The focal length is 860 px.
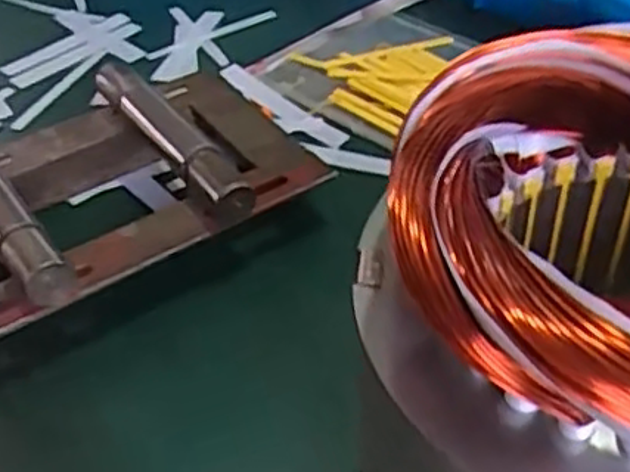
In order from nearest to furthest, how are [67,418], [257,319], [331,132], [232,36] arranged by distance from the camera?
[67,418]
[257,319]
[331,132]
[232,36]

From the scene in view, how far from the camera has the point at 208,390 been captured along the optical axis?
0.39m

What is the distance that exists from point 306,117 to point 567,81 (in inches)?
12.10

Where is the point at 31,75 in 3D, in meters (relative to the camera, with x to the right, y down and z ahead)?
(-0.184, -0.103, 0.574)

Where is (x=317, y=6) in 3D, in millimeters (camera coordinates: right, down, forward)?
(2, -158, 608)

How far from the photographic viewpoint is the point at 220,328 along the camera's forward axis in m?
0.41

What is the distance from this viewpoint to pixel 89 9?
2.140 ft

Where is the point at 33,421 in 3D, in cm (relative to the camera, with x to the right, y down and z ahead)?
(-12.4, 8.2, 37.6)

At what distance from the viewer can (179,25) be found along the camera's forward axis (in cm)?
61.2

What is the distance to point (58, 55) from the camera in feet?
1.92

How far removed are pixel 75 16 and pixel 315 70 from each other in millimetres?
196

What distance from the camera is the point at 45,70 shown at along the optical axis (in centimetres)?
57.6

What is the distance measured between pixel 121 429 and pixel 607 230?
8.78 inches

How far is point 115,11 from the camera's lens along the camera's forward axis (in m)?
0.64

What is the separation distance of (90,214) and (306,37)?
0.642 ft

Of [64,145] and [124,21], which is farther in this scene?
[124,21]

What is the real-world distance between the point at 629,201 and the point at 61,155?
314 millimetres

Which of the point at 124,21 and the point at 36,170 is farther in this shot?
the point at 124,21

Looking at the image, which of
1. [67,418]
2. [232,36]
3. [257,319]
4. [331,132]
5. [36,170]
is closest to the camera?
[67,418]

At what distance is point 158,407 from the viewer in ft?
1.26

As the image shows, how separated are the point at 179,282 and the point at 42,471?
0.389 ft

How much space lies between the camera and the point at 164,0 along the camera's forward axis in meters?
0.64

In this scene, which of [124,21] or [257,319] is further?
[124,21]
